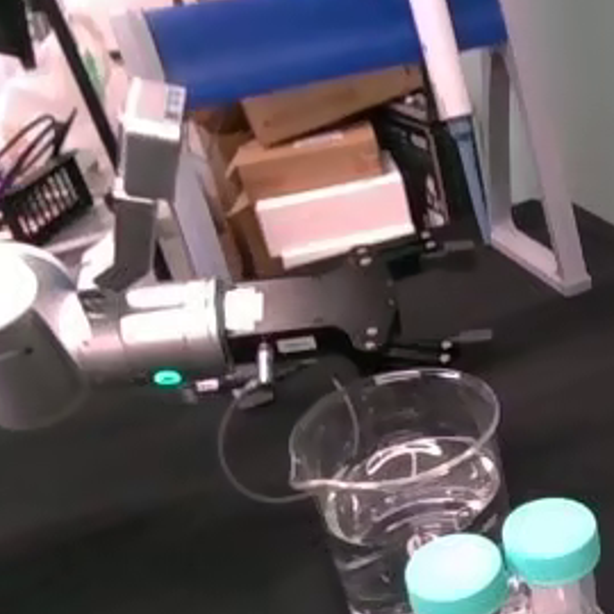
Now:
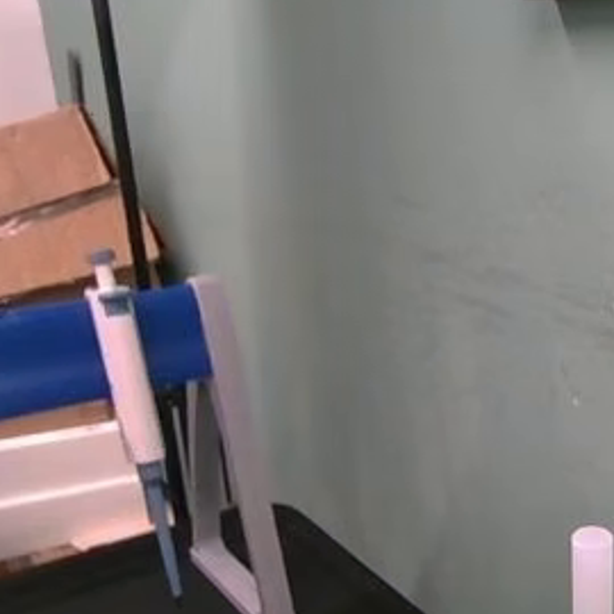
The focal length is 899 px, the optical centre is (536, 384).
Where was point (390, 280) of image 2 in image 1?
out of view
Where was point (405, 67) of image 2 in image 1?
out of view
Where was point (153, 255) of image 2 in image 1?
hidden
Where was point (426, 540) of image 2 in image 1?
out of view
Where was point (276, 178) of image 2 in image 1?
out of view
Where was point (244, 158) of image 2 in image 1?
out of view
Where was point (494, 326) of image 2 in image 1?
out of view
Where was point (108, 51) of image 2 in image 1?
out of view
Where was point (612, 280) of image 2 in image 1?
out of view
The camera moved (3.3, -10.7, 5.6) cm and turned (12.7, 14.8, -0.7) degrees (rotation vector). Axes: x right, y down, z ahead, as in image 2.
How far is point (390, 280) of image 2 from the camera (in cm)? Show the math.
Match in image 1: out of view, so can't triangulate
Estimated depth ≈ 120.4 cm
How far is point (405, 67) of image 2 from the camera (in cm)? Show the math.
Match in image 1: out of view, so can't triangulate
Estimated depth ≈ 106.6 cm
